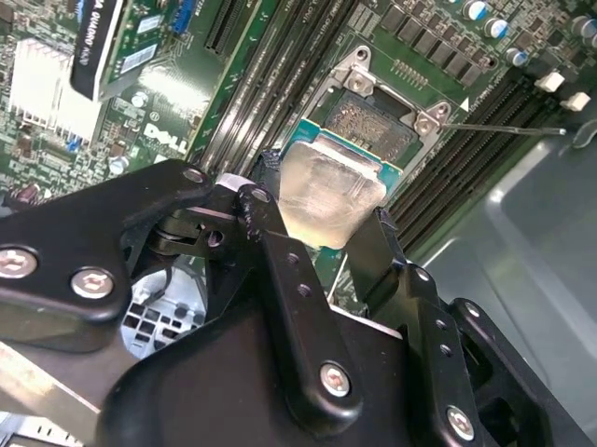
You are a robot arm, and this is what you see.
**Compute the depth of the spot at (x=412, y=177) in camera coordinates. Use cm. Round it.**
Maybe 23cm.

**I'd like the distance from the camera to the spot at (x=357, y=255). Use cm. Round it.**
It's 15cm away.

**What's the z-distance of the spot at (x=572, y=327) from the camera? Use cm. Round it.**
Estimated at 16cm.

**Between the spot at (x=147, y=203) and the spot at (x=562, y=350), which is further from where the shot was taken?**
I'd go with the spot at (x=562, y=350).

